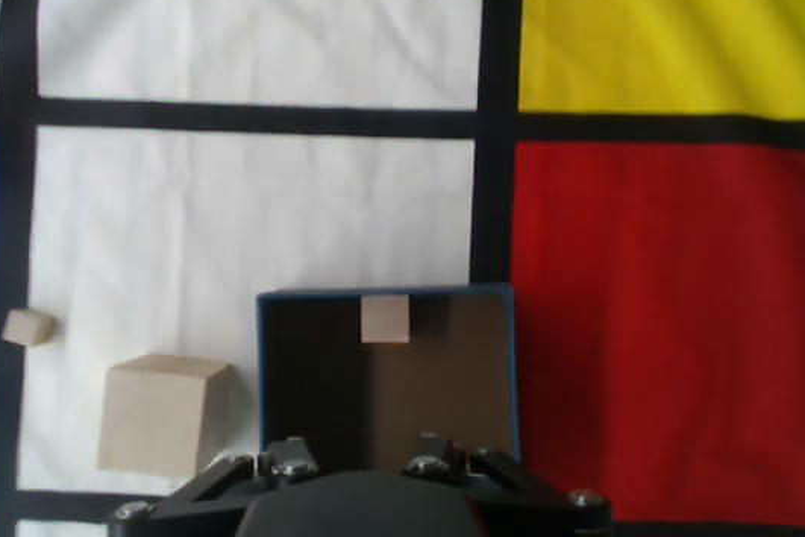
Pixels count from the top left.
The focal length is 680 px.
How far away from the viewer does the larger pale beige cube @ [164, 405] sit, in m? 0.400 m
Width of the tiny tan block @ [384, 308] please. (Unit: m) 0.029 m
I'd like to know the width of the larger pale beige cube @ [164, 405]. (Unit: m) 0.073 m
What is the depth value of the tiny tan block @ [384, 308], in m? 0.423 m
